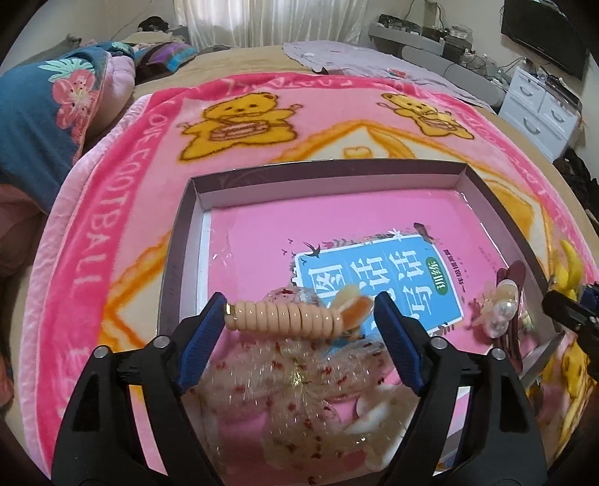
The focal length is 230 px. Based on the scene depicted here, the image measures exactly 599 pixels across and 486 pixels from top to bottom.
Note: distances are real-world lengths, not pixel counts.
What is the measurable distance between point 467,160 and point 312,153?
26.1 centimetres

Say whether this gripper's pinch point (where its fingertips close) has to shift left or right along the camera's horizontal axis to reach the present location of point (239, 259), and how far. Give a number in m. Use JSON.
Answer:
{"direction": "left", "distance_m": 0.045}

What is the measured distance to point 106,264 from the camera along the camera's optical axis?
0.167m

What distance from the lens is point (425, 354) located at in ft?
0.215

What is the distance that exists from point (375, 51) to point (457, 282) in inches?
63.07

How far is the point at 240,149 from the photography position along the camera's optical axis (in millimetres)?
265

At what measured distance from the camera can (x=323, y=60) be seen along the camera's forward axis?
0.624m

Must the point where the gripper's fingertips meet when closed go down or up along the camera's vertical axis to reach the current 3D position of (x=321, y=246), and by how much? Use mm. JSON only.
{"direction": "up", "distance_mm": 28}

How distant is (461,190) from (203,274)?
292 mm

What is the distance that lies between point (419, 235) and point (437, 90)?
0.691m

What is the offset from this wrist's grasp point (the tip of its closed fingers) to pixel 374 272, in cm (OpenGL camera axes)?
(5.6, 0.9, -3.2)

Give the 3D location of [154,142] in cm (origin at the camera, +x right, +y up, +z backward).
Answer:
(-22.8, 15.0, -28.9)

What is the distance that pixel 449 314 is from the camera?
142mm

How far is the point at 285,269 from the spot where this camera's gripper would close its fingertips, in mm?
40

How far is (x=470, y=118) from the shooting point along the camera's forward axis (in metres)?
0.417

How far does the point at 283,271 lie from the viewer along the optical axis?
166 millimetres

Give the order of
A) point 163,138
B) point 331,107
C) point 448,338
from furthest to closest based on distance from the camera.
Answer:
point 331,107 → point 163,138 → point 448,338

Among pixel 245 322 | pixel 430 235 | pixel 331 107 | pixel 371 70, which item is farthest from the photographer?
pixel 371 70

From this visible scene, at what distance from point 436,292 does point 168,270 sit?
0.191m

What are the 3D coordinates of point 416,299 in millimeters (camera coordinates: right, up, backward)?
(87, -45, -151)

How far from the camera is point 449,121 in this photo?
0.380 metres

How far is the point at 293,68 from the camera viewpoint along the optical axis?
587 mm

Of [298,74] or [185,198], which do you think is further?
[298,74]

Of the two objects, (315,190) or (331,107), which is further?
(331,107)

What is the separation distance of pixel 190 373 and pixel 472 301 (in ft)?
0.661

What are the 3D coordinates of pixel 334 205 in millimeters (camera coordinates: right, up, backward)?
(32, 29, -208)
